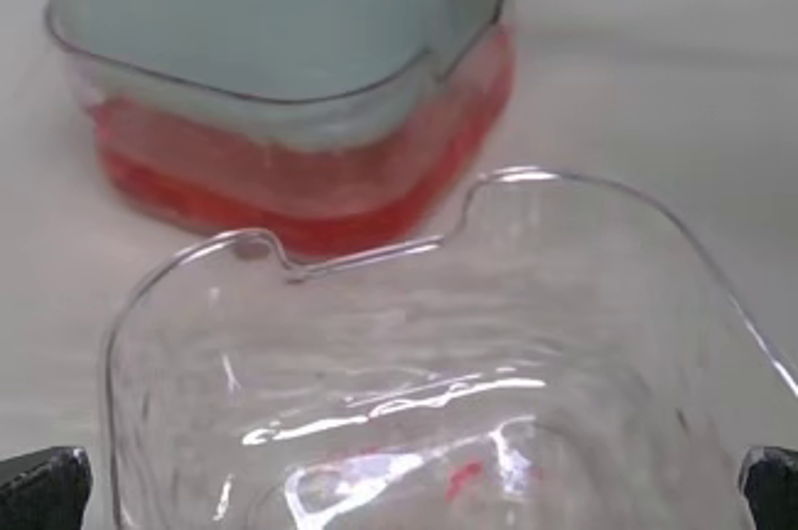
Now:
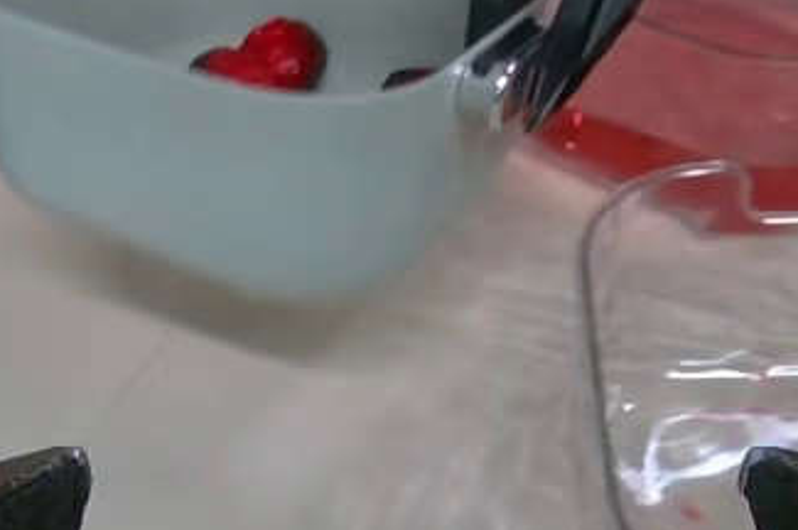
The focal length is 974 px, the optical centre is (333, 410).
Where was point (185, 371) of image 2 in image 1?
out of view
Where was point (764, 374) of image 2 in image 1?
[369, 414]
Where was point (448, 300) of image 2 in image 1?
[57, 396]
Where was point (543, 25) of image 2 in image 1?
moved
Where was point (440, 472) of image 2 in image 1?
out of view
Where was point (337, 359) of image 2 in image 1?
out of view
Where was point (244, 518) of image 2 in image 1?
out of view
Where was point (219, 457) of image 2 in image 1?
out of view
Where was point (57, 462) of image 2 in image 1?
on the gripper
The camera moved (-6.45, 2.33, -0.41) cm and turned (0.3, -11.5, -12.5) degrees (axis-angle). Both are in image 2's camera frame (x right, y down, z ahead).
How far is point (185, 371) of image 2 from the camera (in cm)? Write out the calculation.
Match in image 1: out of view, so can't triangulate
Depth by eye ≈ 33.6 cm
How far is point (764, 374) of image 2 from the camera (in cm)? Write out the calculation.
Match in image 1: (369, 414)
Lens distortion: small
Corrected for the turn = (369, 414) rotated by (-0.3, 11.5, 12.5) degrees = (565, 449)
Parallax in x = 565 − 764 = -199 px
Pixels from centre = 565 − 333 = 232 px
Depth = (focal length × move right − pixels from centre × move ahead) / parallax = (974 × (-6.45) − 232 × (-0.41)) / (-199) = (-6282.3 − (-95.12)) / (-199) = -6187.18 / (-199) = 31.1 cm
